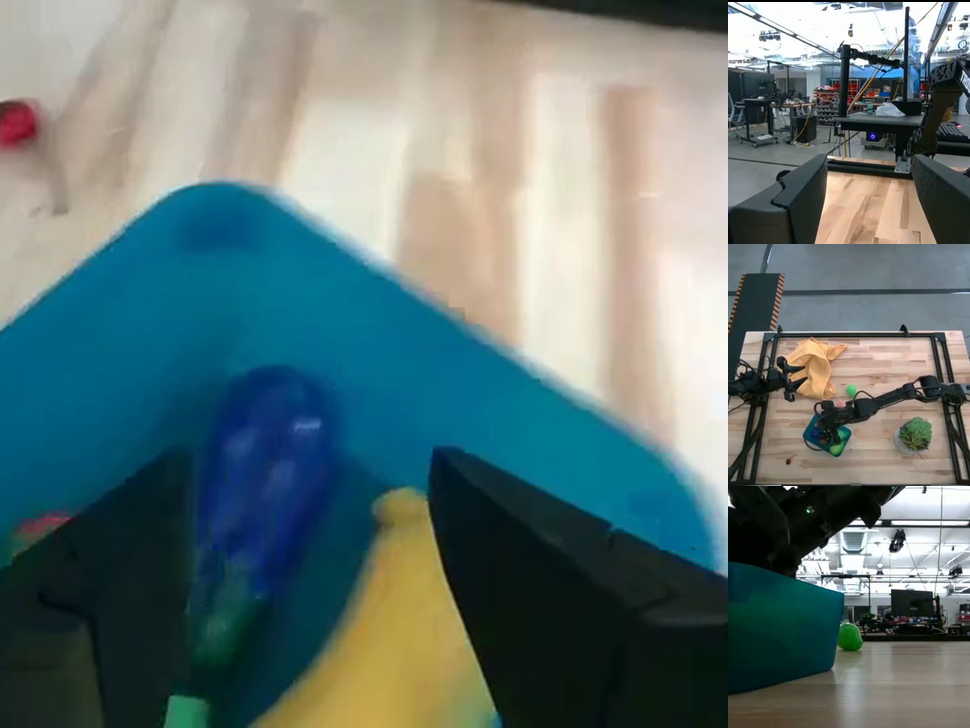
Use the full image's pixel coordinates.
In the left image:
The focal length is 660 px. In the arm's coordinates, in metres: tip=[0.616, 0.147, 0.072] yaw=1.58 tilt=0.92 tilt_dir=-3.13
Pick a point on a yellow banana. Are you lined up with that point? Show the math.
Yellow banana: at (404, 604)
Going straight down, the gripper lands at: (311, 570)
Offset right in the image ≈ 0.018 m
Offset up in the image ≈ -0.013 m
Image right, in the arm's axes = (cos(yaw), sin(yaw)) = (cos(1.58), sin(1.58)) = (-0.009, 1.000)
Image up, in the arm's axes = (-sin(yaw), cos(yaw)) = (-1.000, -0.009)
Move = offset right · image right + offset up · image up = 0.018 · (-0.009, 1.000) + (-0.013) · (-1.000, -0.009) = (0.013, 0.018) m
Goal = tip + move = (0.616, 0.147) + (0.013, 0.018) = (0.629, 0.165) m
Length of the move = √(0.013² + 0.018²) = 0.022 m
Lined up (within 0.02 m)? 0.022 ≥ 0.02, so no
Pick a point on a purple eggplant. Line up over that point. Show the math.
Purple eggplant: at (262, 476)
Going straight down, the gripper lands at: (311, 570)
Offset right in the image ≈ -0.012 m
Offset up in the image ≈ 0.013 m
Image right, in the arm's axes = (cos(yaw), sin(yaw)) = (cos(1.58), sin(1.58)) = (-0.009, 1.000)
Image up, in the arm's axes = (-sin(yaw), cos(yaw)) = (-1.000, -0.009)
Move = offset right · image right + offset up · image up = -0.012 · (-0.009, 1.000) + 0.013 · (-1.000, -0.009) = (-0.013, -0.012) m
Goal = tip + move = (0.616, 0.147) + (-0.013, -0.012) = (0.603, 0.135) m
Length of the move = √((-0.013)² + (-0.012)²) = 0.018 m
Lined up already (within 0.02 m)? 0.018 < 0.02, so yes
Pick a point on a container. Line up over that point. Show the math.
Container: at (435, 385)
Going straight down, the gripper lands at: (311, 570)
Offset right in the image ≈ 0.025 m
Offset up in the image ≈ 0.028 m
Image right, in the arm's axes = (cos(yaw), sin(yaw)) = (cos(1.58), sin(1.58)) = (-0.009, 1.000)
Image up, in the arm's axes = (-sin(yaw), cos(yaw)) = (-1.000, -0.009)
Move = offset right · image right + offset up · image up = 0.025 · (-0.009, 1.000) + 0.028 · (-1.000, -0.009) = (-0.028, 0.025) m
Goal = tip + move = (0.616, 0.147) + (-0.028, 0.025) = (0.588, 0.172) m
Length of the move = √((-0.028)² + 0.025²) = 0.038 m
Lined up already (within 0.02 m)? 0.038 ≥ 0.02, so no
